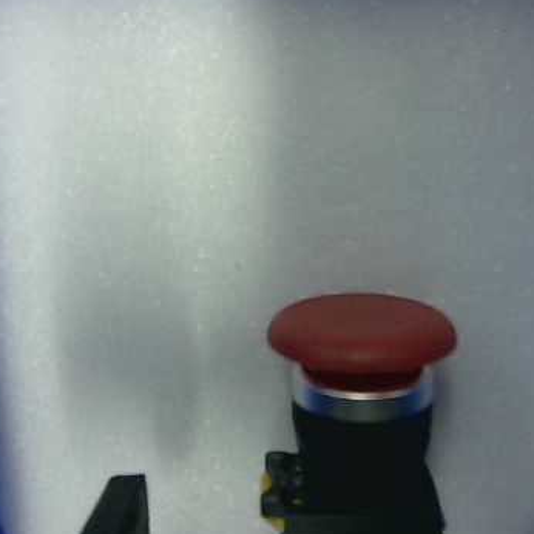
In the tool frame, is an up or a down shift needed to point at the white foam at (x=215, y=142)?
Move up.
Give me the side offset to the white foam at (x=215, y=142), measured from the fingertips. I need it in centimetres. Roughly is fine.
Roughly 3 cm to the left.
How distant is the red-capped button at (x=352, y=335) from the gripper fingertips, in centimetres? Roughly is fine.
Around 5 cm to the red-capped button at (x=352, y=335).
